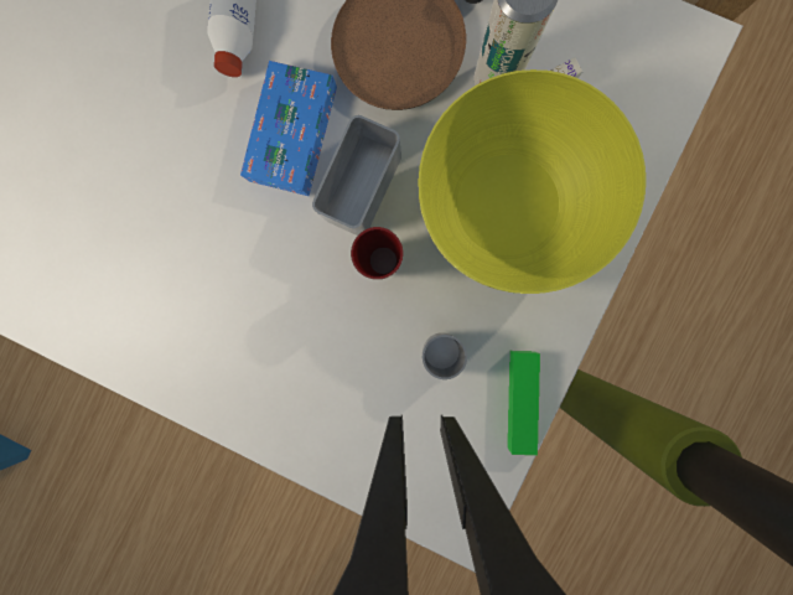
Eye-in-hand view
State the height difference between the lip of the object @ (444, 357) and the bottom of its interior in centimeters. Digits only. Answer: 4.2
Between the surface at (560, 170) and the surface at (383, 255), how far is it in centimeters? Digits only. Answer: 22.9
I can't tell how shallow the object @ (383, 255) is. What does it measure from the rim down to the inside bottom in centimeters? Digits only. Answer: 7.6
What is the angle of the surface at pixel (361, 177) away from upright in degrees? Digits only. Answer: 90
